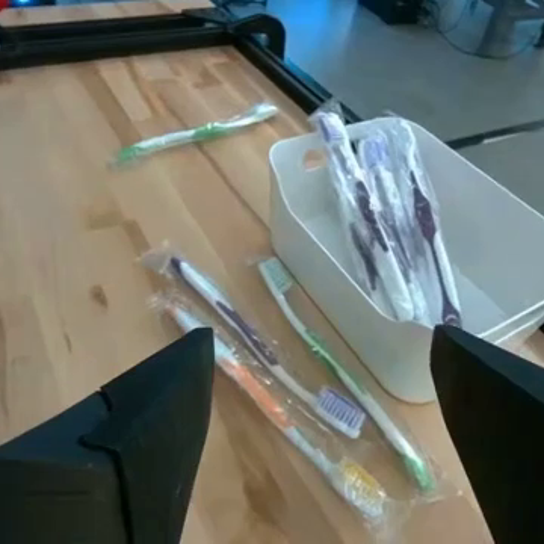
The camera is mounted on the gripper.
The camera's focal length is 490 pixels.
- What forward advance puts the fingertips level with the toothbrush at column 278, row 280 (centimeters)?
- 23.5 cm
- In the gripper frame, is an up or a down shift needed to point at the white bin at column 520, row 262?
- down
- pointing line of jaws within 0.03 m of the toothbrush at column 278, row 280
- no
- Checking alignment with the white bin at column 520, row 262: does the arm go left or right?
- right
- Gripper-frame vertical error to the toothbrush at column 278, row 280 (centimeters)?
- down by 7.7 cm
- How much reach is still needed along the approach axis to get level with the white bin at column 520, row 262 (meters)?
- 0.224 m
